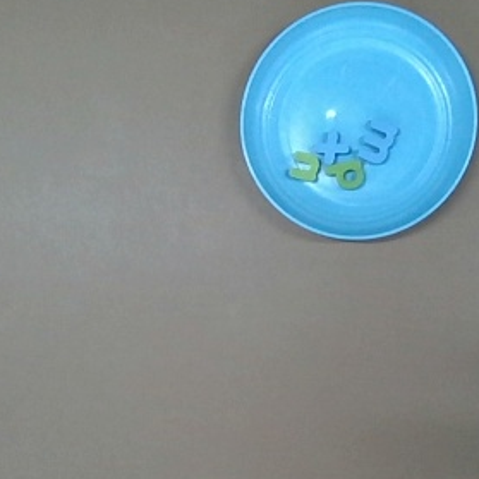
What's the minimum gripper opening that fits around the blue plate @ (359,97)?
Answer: 19.9 cm
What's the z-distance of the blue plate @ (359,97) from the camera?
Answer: 57.9 cm
